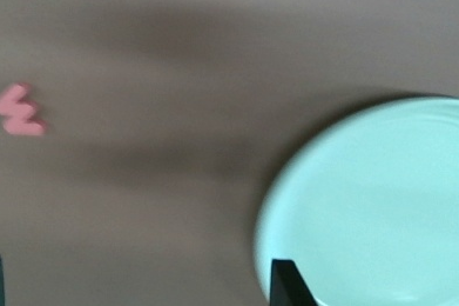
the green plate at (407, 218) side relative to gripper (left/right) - Right.
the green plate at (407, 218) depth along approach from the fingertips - 5.2 inches.
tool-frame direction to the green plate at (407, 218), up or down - Down.
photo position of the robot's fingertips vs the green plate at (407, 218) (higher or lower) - Lower.
